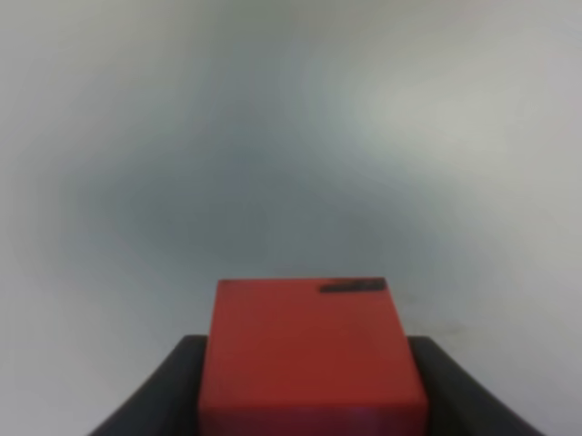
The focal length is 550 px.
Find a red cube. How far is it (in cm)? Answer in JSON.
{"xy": [310, 358], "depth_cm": 10.7}
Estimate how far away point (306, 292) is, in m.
0.128
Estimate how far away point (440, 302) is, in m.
0.217
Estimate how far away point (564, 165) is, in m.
0.200
